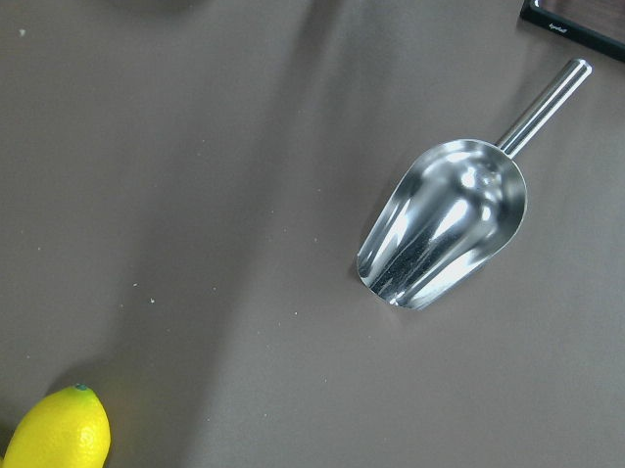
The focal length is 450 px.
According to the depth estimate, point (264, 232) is 37.9 cm from the camera.
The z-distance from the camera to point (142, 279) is 37.2 cm.
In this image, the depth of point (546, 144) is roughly 39.7 cm.
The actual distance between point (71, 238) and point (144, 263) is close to 6.3 cm.
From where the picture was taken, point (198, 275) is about 37.5 cm away.
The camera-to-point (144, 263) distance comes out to 37.2 cm.
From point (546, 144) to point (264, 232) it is 25.9 cm.
